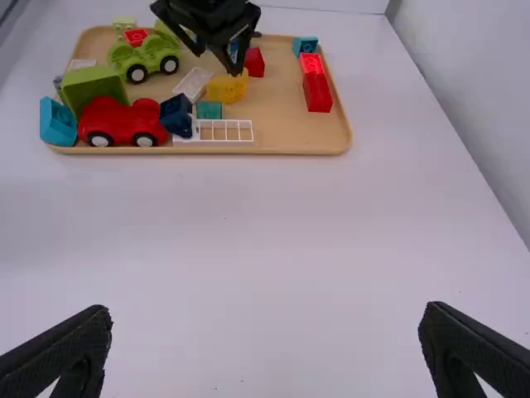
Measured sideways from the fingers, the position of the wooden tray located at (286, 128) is 2.4 cm to the right.
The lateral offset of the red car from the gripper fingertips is 17.6 cm to the left.
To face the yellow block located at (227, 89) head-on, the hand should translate 5.4 cm to the left and 2.0 cm up.
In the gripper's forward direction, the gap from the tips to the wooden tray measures 36.5 cm.
